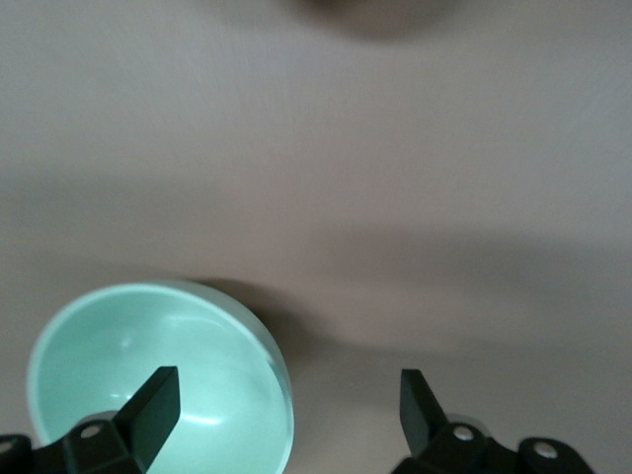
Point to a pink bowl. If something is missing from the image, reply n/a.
n/a
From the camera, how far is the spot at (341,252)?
I'd say 8.4 inches.
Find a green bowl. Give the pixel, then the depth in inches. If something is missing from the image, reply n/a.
(212,380), 9.3 inches
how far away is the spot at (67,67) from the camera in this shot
I'd say 8.2 inches.
